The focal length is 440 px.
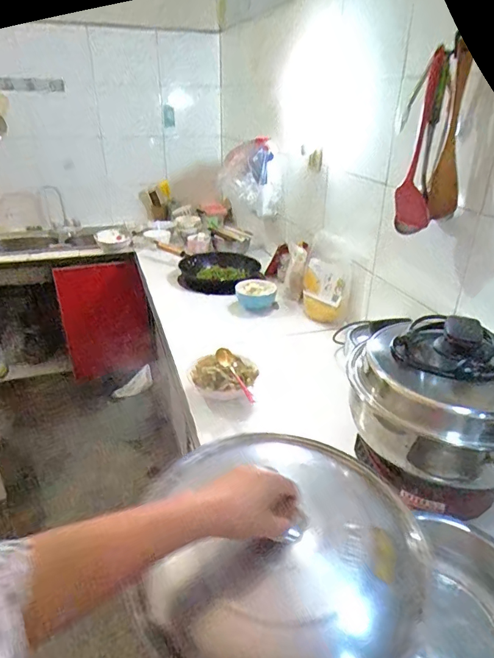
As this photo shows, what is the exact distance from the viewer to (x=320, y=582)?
0.487 m

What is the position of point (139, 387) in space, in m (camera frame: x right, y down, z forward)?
(-0.467, 0.257, 1.936)

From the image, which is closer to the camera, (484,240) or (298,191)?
(484,240)

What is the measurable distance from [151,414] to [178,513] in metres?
1.600

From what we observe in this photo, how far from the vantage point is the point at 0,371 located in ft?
7.559

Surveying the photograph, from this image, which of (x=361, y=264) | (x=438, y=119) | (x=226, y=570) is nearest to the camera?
(x=226, y=570)

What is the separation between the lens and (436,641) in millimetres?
601

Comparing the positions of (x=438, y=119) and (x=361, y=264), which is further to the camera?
(x=361, y=264)

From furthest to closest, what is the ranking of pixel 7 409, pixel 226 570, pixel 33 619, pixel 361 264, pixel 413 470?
pixel 7 409
pixel 361 264
pixel 413 470
pixel 226 570
pixel 33 619

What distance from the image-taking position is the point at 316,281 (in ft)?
4.681

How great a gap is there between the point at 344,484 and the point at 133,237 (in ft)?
5.244

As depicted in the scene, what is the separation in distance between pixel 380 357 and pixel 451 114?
0.485 metres

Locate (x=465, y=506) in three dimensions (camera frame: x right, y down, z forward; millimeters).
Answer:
(378, 308, 769)

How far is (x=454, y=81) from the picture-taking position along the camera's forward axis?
2.669 ft

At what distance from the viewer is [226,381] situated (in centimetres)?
103.5

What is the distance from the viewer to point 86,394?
2141 millimetres

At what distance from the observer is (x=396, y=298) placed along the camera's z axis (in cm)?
124.3

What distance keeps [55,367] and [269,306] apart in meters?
1.361

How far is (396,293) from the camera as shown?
1.242 m

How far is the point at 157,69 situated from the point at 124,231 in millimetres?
715

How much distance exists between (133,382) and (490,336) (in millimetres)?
1529

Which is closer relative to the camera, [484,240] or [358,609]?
[358,609]

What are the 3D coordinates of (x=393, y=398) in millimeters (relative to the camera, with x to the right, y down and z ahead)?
(250, 118, 759)
